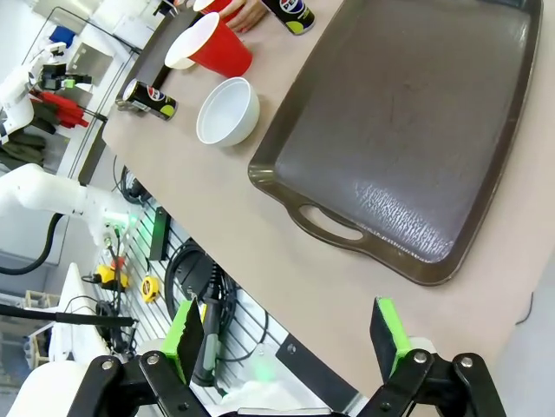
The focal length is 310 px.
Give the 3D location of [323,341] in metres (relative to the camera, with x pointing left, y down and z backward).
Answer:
(-0.044, 0.135, -0.318)

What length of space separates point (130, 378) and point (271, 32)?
0.583m

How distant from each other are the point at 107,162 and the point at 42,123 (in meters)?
1.102

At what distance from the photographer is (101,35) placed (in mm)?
3190

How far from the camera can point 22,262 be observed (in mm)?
3575

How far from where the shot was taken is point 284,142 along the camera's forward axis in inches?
16.44

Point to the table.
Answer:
(244, 226)

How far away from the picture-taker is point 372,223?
0.317 meters

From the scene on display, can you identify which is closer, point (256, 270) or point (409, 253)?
point (409, 253)

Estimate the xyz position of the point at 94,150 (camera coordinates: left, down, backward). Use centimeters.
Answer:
(269.5, -93.3, -393.4)

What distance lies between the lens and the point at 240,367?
21.78 inches

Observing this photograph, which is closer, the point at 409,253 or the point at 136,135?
the point at 409,253

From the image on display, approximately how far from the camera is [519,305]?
212 millimetres

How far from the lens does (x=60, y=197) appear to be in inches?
30.78

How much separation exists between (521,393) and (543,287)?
9.7cm

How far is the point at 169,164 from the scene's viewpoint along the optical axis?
1.969ft

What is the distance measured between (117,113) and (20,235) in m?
4.090
